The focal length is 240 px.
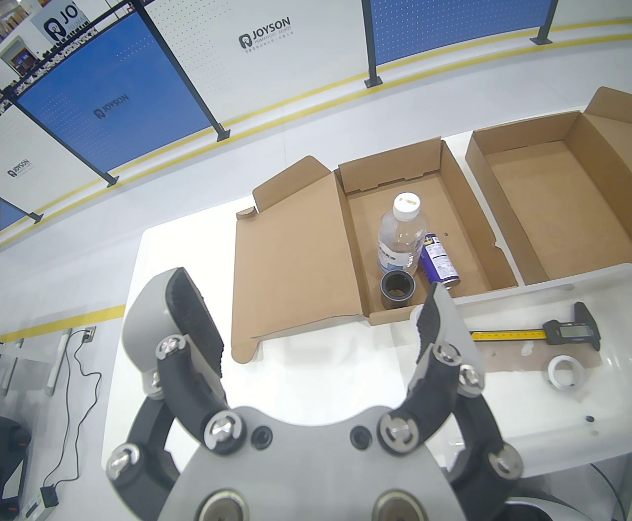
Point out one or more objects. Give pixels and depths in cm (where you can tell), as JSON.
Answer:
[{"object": "blue spray can", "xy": [439, 259], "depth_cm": 37.4}, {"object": "clear bottle", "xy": [401, 231]}, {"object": "black cylinder", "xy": [399, 289], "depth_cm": 36.9}]

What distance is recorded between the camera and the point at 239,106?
215.8cm

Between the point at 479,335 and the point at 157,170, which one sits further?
the point at 157,170

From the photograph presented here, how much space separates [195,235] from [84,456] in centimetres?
170.9

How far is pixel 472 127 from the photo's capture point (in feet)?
5.033

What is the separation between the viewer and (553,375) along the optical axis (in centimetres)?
30.7

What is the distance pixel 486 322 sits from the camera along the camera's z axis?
0.360 m

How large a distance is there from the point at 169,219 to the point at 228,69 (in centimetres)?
134.6

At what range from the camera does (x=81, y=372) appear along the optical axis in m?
1.535

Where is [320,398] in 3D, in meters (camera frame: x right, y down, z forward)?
(0.014, 0.207, 0.383)

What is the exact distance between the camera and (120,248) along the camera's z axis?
202.7 centimetres

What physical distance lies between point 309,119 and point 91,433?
277.1cm

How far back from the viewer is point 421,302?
1.306 feet

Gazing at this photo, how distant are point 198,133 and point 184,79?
50.9 centimetres

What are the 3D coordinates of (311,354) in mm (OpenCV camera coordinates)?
(-1, 146, 416)

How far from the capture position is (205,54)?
5.732ft

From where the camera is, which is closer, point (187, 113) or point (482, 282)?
point (482, 282)

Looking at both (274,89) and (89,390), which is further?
(274,89)
